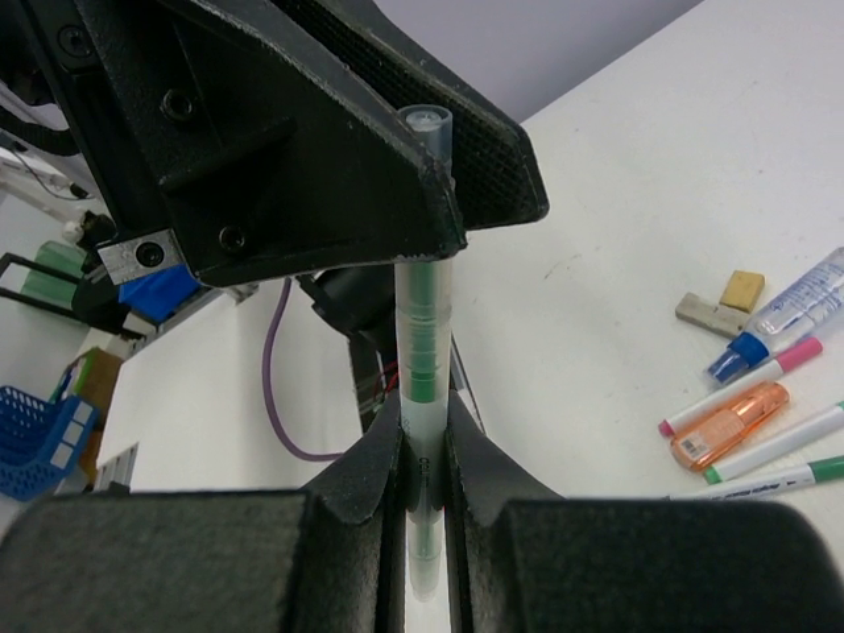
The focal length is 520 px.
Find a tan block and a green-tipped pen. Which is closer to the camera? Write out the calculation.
Tan block: pixel (741, 289), depth ≈ 39.9 cm
Green-tipped pen: pixel (778, 445), depth ≈ 33.6 cm
Compare the depths: 33.6 < 39.9
Answer: green-tipped pen
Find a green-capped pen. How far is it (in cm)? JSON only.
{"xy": [820, 467], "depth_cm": 31.7}
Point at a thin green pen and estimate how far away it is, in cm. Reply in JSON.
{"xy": [422, 331], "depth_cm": 9.3}
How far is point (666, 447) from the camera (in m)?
0.379
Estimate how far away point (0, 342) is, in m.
2.264
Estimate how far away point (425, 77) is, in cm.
7.7
